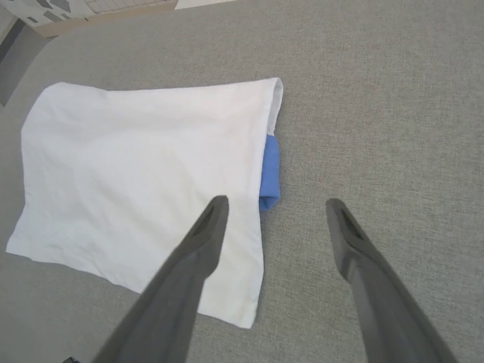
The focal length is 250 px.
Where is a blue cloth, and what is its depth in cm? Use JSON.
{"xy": [268, 189], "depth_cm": 20.1}
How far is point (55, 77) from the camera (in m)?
0.425
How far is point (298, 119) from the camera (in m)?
0.235
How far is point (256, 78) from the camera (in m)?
0.269
